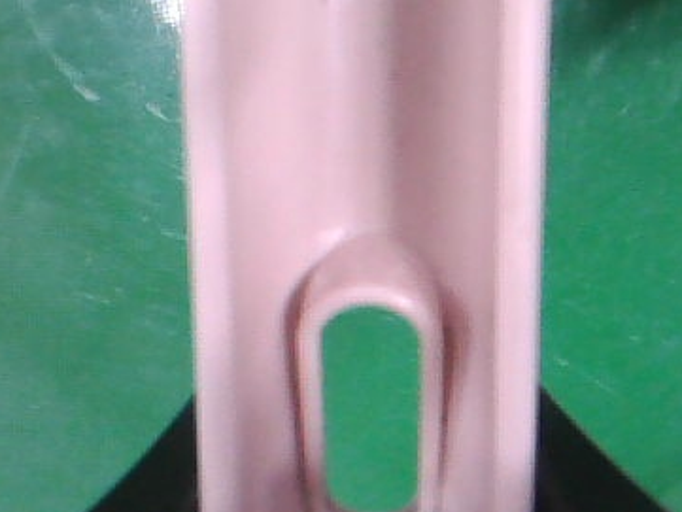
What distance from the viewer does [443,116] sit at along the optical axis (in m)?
0.104

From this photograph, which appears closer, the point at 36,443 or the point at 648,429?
the point at 648,429

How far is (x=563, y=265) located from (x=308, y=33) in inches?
4.53

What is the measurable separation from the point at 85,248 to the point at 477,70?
144 mm

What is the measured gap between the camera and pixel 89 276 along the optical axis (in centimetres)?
22.8

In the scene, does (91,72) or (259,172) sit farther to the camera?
(91,72)

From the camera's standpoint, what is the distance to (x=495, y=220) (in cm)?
9.6

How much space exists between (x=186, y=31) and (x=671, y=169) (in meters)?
0.124

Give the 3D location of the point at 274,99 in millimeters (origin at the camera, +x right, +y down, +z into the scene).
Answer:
(-8, -18, 105)

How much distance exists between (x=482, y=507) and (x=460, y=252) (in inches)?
1.15

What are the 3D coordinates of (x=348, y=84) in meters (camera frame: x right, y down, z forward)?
(0.001, -0.021, 0.110)

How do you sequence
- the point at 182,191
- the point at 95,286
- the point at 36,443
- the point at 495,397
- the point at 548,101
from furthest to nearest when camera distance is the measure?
the point at 36,443, the point at 95,286, the point at 182,191, the point at 548,101, the point at 495,397

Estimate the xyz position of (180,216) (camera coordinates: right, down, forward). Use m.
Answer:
(-0.037, -0.009, 0.213)

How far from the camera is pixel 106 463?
271 mm

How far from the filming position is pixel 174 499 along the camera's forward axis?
0.283 ft

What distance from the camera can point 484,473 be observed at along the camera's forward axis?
9.0 cm

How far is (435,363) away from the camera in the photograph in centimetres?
11.5

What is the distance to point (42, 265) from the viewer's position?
0.746 feet

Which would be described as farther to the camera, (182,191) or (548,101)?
(182,191)

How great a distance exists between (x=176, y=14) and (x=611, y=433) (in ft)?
0.480

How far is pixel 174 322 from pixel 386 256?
5.32 inches

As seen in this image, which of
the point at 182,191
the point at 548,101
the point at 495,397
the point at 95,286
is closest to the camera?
the point at 495,397

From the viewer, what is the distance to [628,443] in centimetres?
23.7
